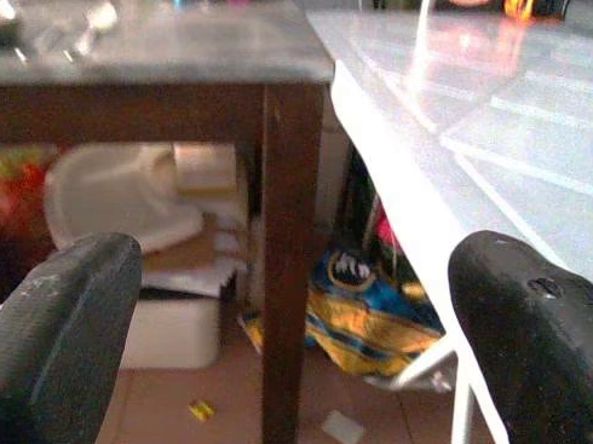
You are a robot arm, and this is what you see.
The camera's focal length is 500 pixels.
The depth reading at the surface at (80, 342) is 0.068 meters.
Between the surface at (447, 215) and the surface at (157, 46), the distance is 0.402 meters.
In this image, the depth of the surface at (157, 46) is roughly 0.516 meters.
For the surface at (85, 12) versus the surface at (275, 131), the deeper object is the surface at (85, 12).
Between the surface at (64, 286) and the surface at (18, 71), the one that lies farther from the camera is the surface at (18, 71).
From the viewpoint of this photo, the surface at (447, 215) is 0.230 meters away.
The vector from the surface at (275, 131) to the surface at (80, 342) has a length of 0.474 meters.
